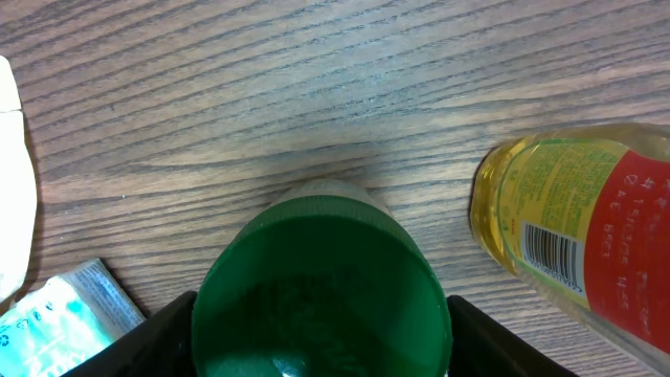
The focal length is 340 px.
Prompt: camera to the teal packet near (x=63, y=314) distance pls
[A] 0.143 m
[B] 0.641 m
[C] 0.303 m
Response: A

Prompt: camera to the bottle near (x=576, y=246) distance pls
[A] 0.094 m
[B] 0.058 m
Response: A

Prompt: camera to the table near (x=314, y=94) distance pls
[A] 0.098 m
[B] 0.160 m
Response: B

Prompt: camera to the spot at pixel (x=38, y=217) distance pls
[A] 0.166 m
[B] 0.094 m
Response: A

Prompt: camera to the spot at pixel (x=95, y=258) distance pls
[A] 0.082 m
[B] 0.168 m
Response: B

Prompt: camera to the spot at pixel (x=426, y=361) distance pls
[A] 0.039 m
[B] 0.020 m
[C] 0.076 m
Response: C

